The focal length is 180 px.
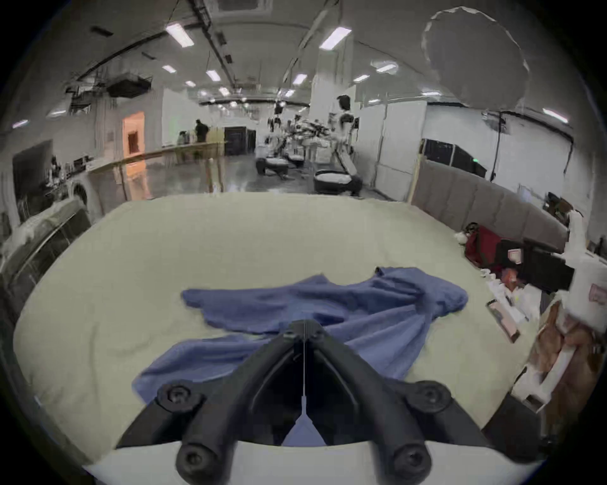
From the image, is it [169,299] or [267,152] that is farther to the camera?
[267,152]

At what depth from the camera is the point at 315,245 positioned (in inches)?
20.83

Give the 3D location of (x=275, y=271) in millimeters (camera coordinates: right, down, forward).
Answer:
(-66, 67, 410)

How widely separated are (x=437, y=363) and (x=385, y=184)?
3.23 m

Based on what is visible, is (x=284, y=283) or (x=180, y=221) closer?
(x=284, y=283)

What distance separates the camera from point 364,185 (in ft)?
11.42

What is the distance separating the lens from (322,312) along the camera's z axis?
296 mm

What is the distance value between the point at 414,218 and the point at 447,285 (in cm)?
63.3

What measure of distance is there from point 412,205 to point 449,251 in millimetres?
632

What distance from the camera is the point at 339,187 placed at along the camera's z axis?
94.39 inches

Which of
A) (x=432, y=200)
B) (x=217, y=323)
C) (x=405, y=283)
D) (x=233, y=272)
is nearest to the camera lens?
(x=217, y=323)

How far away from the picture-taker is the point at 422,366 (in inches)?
8.59

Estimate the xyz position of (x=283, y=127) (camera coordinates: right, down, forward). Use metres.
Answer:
(-0.420, -2.391, 3.206)

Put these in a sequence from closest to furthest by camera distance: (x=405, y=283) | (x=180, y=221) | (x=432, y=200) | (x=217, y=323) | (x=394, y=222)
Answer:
(x=217, y=323)
(x=405, y=283)
(x=180, y=221)
(x=394, y=222)
(x=432, y=200)

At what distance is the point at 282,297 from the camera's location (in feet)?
1.06

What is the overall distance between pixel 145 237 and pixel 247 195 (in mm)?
550

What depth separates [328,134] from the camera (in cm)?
202.1

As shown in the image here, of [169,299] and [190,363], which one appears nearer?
[190,363]

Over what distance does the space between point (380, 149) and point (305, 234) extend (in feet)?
10.62

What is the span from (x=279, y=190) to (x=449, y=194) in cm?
236.3

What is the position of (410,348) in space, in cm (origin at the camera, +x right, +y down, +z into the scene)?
(18.0, 17.9, 23.4)

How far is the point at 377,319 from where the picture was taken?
272 millimetres

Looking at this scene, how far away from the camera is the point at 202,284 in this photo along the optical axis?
13.48 inches
